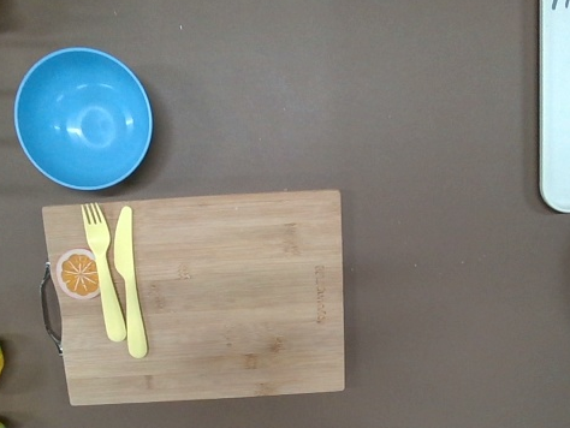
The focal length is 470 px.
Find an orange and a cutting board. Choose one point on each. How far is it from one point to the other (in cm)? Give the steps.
Orange: pixel (77, 269), depth: about 51.7 cm
Cutting board: pixel (239, 272), depth: about 52.4 cm
Gap across the image: about 18.0 cm
Depth gap = 52.4 - 51.7 = 0.7 cm
Total distance = sqrt(gap across the image^2 + depth gap^2) = sqrt(18.0^2 + 0.7^2) = 18.0 cm
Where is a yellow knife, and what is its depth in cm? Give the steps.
Pixel: (123, 242)
Edge pixels: (120, 211), (137, 357)
Apparent span = sqrt((137 - 120)^2 + (357 - 211)^2) = 147 px
Actual span: about 16.7 cm
Depth = focal length * actual span / apparent span = 470 * 16.7 / 147 = 53.4 cm
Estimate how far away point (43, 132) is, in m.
0.473
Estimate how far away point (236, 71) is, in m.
0.497
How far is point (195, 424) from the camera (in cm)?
57.1
